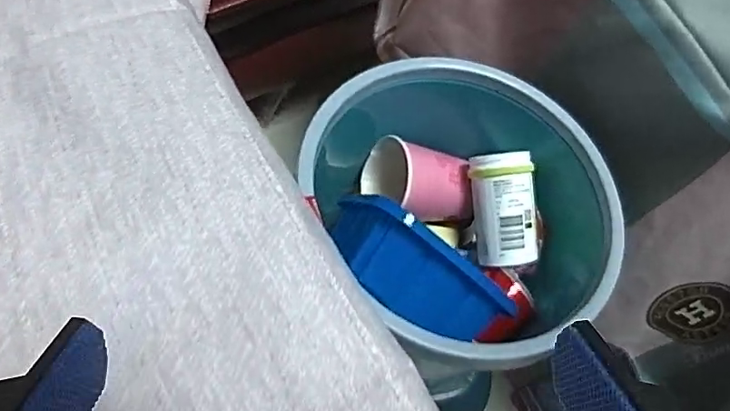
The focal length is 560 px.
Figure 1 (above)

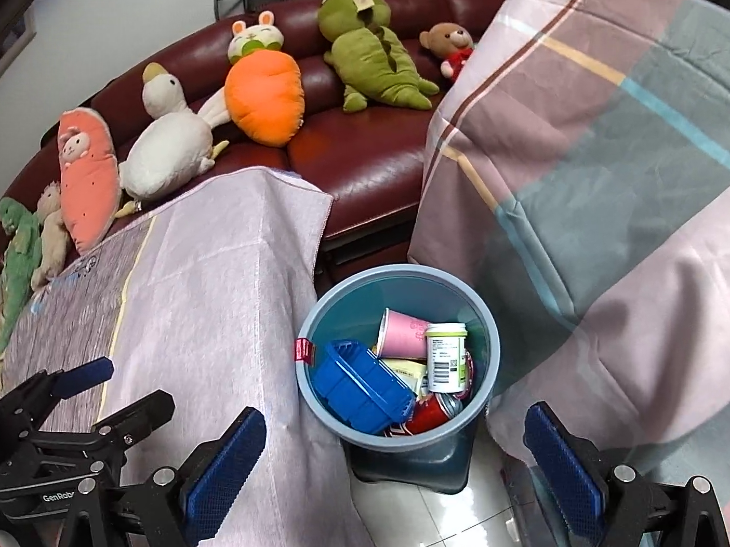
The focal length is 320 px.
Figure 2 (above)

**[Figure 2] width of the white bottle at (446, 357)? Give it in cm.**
5.6 cm

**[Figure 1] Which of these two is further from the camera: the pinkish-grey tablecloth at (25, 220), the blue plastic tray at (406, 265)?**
The blue plastic tray

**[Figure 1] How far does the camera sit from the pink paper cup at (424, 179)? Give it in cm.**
43.1 cm

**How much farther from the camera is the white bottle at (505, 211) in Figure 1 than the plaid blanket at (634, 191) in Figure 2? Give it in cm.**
22.6 cm

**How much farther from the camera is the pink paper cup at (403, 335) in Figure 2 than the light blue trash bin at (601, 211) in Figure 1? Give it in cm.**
6.1 cm

